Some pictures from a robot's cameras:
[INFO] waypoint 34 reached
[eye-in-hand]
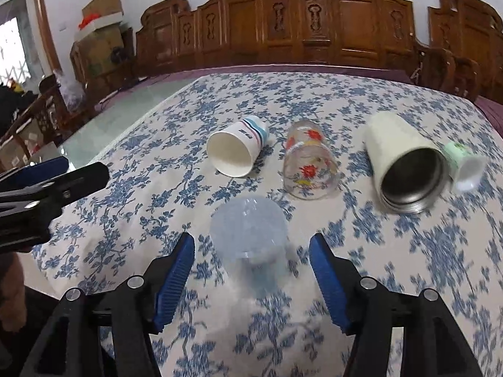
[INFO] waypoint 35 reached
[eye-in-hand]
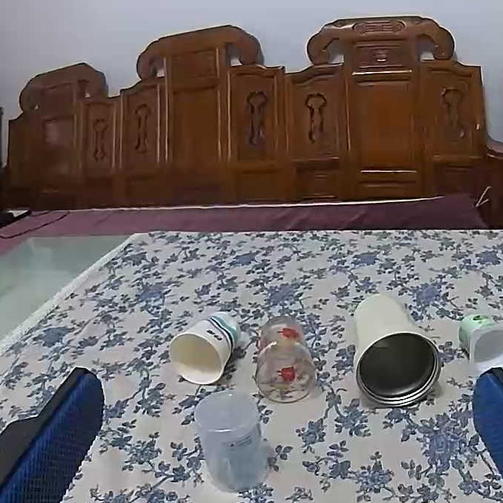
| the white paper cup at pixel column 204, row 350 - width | 93 mm |
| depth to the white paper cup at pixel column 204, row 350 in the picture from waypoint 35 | 521 mm |
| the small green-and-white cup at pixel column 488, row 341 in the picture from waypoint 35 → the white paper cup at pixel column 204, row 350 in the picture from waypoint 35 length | 332 mm |
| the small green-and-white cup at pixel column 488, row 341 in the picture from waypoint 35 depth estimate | 486 mm |
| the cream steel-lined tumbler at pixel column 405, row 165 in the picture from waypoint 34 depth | 226 mm |
